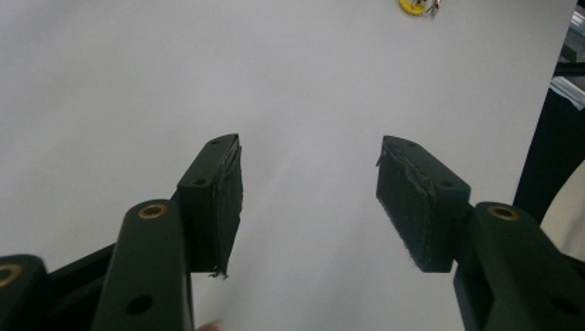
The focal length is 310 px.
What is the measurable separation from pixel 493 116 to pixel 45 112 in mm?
290

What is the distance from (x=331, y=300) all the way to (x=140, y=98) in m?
0.155

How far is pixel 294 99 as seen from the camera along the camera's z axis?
19.5 cm

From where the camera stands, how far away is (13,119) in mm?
155

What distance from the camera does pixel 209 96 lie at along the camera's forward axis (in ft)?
0.600

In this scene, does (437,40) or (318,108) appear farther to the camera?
(437,40)

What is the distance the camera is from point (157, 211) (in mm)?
75

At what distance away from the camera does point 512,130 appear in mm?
230

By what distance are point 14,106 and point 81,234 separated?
7.6 centimetres

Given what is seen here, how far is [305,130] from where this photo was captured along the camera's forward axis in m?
0.191

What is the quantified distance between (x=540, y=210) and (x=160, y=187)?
0.345 metres

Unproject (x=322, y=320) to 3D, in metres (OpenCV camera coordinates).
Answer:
(0.016, 0.082, 0.162)

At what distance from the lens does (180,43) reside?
0.620 feet

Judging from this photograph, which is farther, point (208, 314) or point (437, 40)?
point (437, 40)

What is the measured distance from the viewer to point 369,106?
20.7 cm

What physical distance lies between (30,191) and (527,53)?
36.3 centimetres

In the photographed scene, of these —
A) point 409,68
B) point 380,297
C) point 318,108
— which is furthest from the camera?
point 409,68

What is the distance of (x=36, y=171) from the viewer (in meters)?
0.151

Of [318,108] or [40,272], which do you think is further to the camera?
[318,108]

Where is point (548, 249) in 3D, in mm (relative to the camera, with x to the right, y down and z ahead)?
(52, 17, 62)

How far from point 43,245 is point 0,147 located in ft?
0.178

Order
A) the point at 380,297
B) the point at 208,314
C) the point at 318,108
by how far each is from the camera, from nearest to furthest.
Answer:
1. the point at 208,314
2. the point at 380,297
3. the point at 318,108

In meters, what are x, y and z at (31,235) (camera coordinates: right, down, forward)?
(-0.123, 0.033, 0.143)
